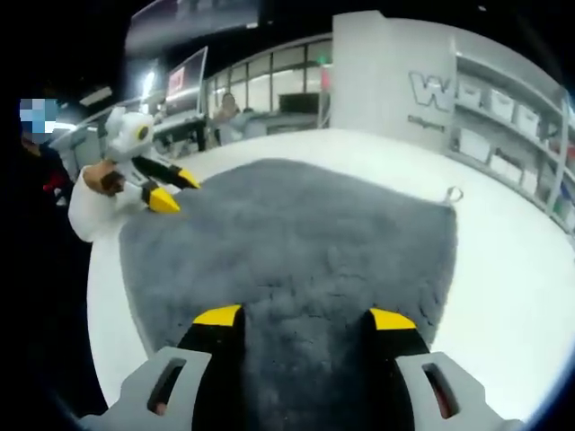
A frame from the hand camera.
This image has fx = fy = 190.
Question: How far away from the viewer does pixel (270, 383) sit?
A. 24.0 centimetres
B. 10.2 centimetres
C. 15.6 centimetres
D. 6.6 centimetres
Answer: D

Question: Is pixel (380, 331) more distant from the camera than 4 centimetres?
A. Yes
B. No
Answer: A

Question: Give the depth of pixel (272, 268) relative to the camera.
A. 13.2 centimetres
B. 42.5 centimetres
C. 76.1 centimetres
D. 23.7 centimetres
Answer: A

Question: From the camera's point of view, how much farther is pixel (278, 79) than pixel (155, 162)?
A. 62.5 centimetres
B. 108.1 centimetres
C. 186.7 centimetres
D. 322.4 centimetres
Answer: D

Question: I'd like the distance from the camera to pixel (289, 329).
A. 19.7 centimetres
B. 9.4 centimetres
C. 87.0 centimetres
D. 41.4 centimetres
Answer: B

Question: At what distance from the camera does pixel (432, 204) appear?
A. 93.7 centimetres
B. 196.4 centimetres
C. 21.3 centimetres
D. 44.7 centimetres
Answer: C

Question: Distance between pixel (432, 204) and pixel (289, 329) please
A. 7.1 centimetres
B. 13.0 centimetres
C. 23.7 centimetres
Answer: C

